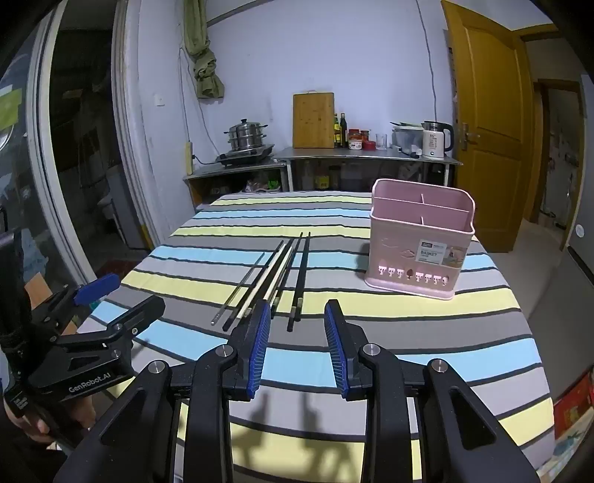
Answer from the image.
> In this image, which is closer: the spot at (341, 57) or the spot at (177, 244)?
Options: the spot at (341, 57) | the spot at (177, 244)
the spot at (177, 244)
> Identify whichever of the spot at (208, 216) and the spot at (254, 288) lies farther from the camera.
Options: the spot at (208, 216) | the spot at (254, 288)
the spot at (208, 216)
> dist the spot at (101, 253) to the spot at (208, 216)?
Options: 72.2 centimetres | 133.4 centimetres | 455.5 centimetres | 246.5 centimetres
246.5 centimetres
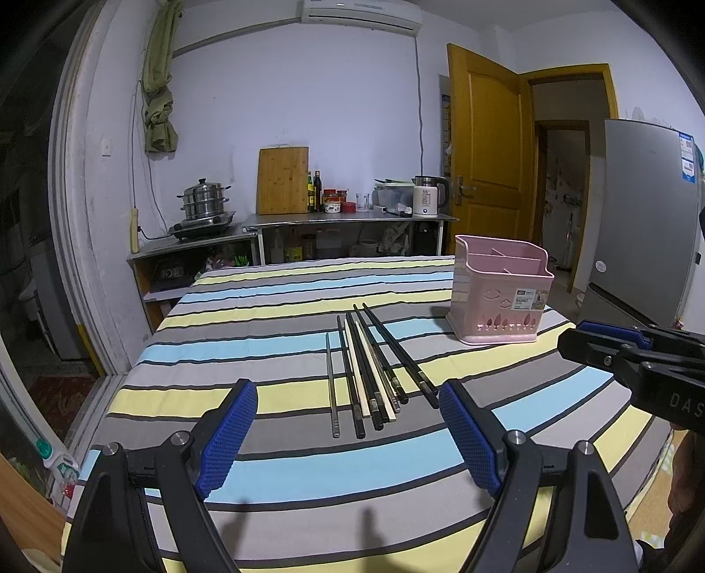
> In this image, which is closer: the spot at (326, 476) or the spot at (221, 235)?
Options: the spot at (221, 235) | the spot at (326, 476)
the spot at (326, 476)
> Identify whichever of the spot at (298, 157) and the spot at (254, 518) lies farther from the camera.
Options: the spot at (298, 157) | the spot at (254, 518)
the spot at (298, 157)
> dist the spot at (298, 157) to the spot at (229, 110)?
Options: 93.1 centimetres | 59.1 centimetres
59.1 centimetres
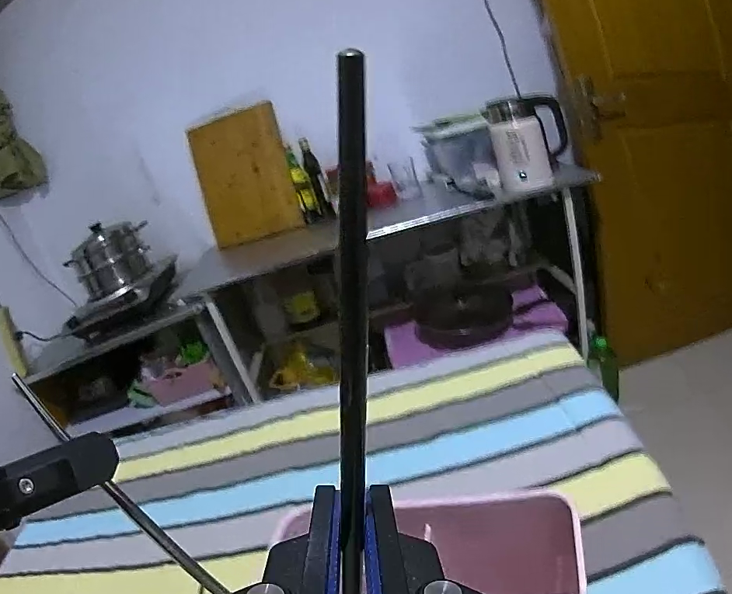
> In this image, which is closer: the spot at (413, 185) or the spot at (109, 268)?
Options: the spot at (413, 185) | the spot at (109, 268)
the spot at (109, 268)
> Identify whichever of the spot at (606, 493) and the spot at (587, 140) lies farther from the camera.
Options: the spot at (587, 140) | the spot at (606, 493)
the spot at (587, 140)
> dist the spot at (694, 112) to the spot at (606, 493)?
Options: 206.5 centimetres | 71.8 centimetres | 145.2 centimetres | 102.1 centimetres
145.2 centimetres
